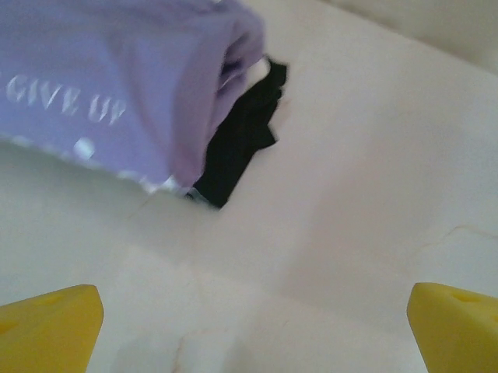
Operator: I want to know the distance between the gripper fingertips and the black garment @ (244, 134). (Unit: centimeters) Return JSON.
Robot: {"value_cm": 17.6}
Operator: How far is the purple cloth @ (121, 85) from the end of the gripper fingers? (Unit: centimeters) Return JSON.
Robot: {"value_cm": 12.5}
